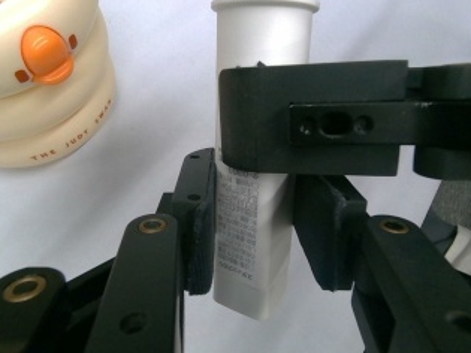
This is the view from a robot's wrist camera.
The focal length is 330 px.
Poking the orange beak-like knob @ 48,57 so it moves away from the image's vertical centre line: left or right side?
right
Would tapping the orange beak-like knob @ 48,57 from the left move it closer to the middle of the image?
yes
